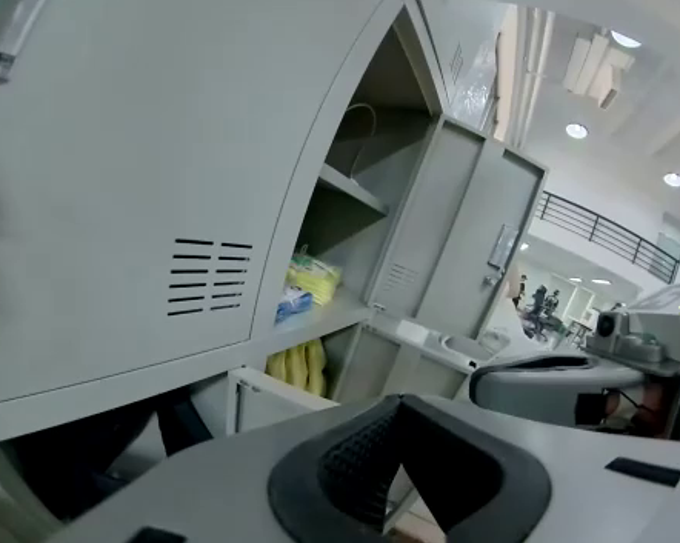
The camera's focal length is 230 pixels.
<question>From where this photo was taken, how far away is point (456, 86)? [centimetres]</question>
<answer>37.7 cm</answer>
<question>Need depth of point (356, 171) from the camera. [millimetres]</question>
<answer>549 mm</answer>
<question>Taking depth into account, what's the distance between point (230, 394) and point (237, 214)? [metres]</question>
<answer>0.195 m</answer>
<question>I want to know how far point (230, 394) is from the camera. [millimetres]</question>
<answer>243 mm</answer>
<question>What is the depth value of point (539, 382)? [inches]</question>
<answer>3.5 in</answer>
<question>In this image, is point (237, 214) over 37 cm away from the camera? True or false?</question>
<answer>false</answer>
